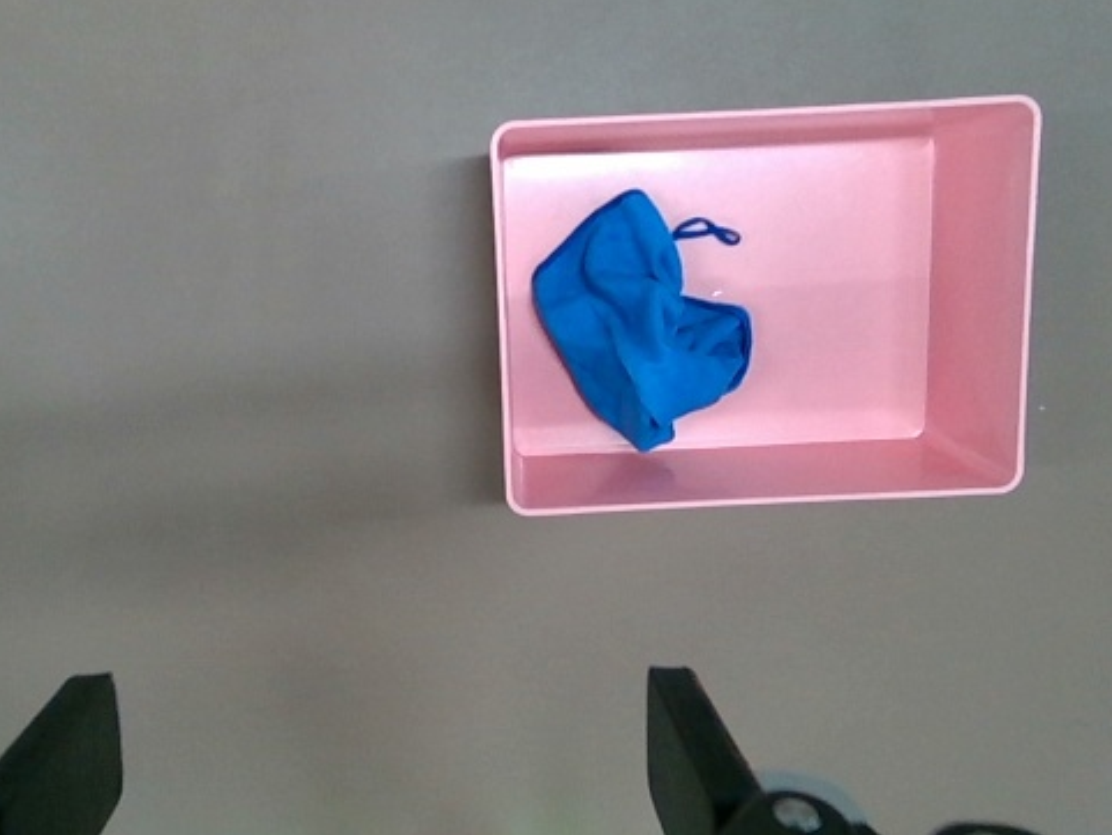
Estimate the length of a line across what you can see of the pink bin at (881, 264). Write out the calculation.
Actual size ≈ 33.0 cm
Opposite edges: (501, 319), (1029, 293)
Size in the image = √((1029 - 501)² + (319 - 293)²) = 529 px
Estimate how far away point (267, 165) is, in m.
0.626
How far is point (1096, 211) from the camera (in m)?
0.617
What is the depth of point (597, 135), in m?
0.570
